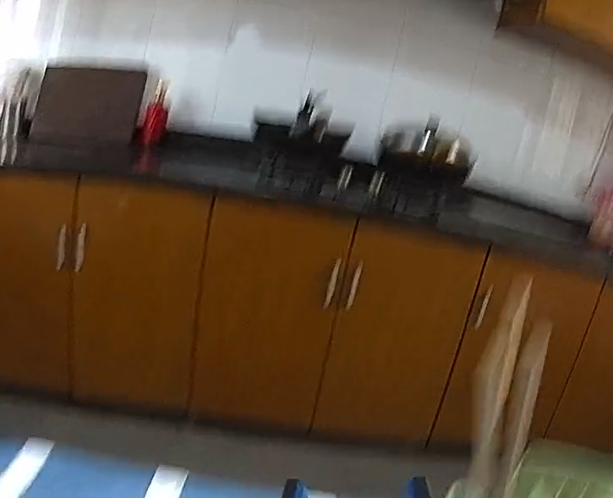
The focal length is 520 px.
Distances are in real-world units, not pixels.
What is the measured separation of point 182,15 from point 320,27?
0.49 metres

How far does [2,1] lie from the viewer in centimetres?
167.7

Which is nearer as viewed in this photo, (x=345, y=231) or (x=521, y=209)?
(x=345, y=231)

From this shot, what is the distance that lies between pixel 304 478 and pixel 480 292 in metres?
0.72

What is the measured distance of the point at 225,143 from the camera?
1.82m

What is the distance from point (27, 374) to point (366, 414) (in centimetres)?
107.1

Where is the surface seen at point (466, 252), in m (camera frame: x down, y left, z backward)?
(0.000, -0.430, -1.371)

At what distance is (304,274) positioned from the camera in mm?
1374

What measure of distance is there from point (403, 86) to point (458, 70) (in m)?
0.22

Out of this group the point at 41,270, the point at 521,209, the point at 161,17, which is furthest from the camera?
the point at 521,209

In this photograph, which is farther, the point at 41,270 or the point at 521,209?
the point at 521,209

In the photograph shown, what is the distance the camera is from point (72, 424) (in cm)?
138.4

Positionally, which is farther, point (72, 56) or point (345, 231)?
point (72, 56)

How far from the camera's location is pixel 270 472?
1.35 meters

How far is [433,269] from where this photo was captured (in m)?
1.38

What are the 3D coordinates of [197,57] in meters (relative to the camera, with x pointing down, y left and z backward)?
(-0.705, 0.395, -1.766)

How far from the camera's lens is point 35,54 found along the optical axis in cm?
173.5

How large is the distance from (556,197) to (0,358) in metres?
2.08

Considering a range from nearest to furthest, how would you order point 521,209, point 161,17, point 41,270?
point 41,270
point 161,17
point 521,209

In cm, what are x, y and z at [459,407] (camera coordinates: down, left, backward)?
(47.6, -47.0, -149.2)

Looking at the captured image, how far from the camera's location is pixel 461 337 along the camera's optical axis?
1.43 meters

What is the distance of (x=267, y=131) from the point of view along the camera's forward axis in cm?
150.1

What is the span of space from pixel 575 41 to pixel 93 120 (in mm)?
1658
